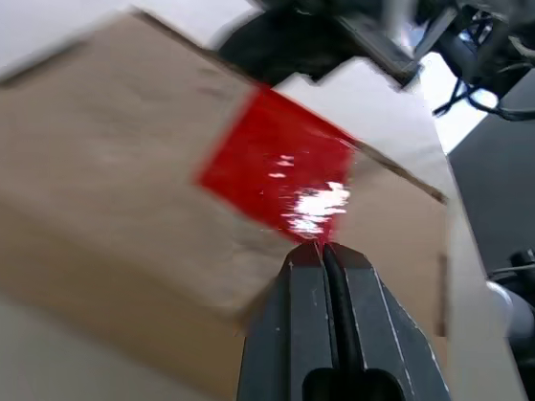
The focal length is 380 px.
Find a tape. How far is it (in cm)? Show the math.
Location: (274, 172)
Opposite edges: (227, 133), (345, 204)
Size in the image = sqrt((345 - 227)^2 + (204 - 133)^2) = 138 px
Real size ≈ 4.8 cm
Depth = focal length * real size / size in the image = 380 * 4.8 / 138 = 13.2 cm
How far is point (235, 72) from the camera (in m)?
0.152
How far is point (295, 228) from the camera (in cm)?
11.8
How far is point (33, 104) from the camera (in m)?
0.110
